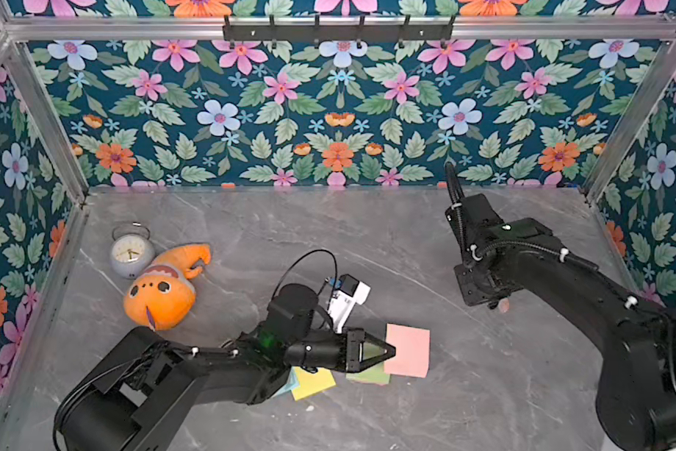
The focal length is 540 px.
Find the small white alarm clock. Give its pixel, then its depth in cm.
(131, 248), 106.9 cm
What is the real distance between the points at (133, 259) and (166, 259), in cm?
6.9
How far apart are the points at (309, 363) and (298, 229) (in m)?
0.423
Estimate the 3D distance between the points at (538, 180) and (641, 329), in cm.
80.4
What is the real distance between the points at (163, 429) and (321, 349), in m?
0.330
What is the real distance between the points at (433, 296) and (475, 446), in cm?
29.0
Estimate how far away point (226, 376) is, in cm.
60.9
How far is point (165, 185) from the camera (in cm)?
125.4
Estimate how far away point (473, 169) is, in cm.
122.6
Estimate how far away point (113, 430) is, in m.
0.483
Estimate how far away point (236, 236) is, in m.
1.149
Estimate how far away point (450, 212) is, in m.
0.789
